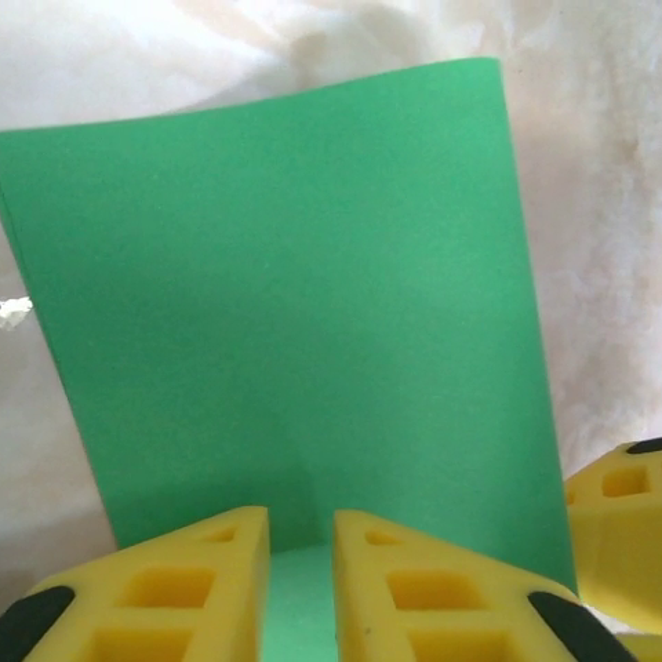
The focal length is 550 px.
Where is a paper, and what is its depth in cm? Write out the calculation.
Pixel: (282, 276)
Opposite edges: (241, 105), (310, 548)
Span in the image = √((310 - 241)² + (548 - 105)²) = 448 px
Real span ≈ 7.5 cm
Depth = focal length × real span / span in the image = 550 × 7.5 / 448 = 9.2 cm
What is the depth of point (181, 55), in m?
0.081
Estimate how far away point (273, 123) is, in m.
0.088
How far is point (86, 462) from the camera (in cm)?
7.7
